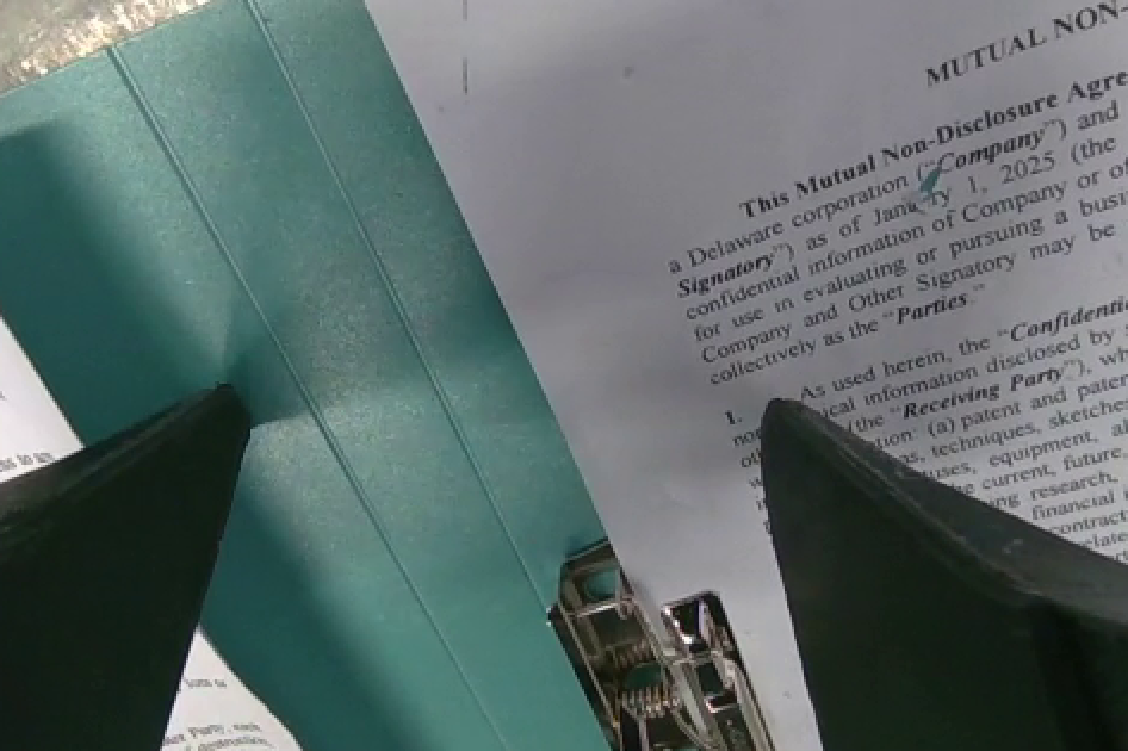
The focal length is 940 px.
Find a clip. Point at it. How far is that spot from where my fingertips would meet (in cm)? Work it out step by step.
Where the fingertips would meet: at (496, 412), depth ≈ 14.9 cm
Clip: at (671, 694), depth ≈ 17.3 cm
Ahead = object depth - fingertip depth = 17.3 - 14.9 = 2.4 cm
Right of the fingertips ≈ 3.2 cm
Down from the fingertips ≈ 5.6 cm
Straight-line distance = √(ahead² + right² + down²) = √(2.4² + 3.2² + 5.6²) = 6.9 cm
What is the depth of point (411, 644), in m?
0.17
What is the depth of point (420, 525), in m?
0.16
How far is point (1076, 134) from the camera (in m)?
0.13
